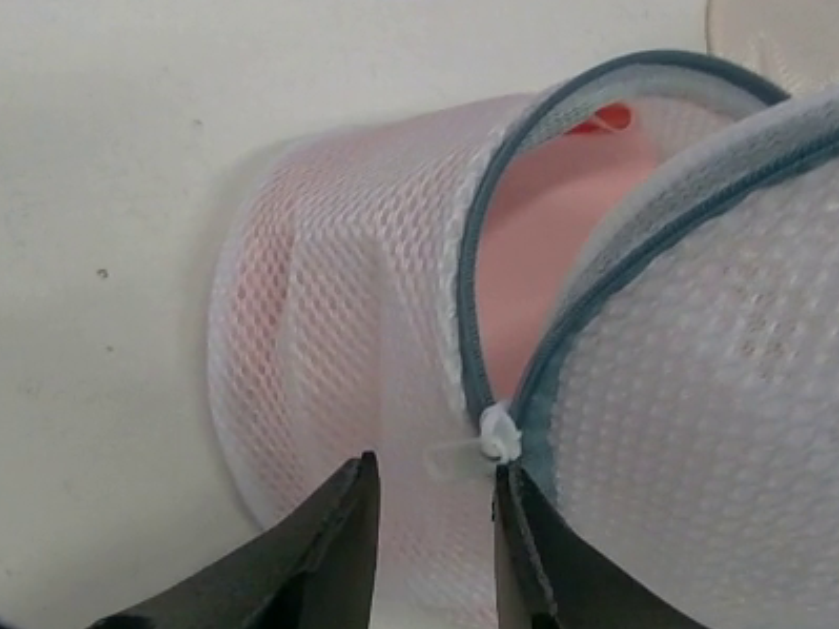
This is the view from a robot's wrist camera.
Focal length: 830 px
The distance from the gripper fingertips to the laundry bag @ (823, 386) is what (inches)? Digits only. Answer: 2.6
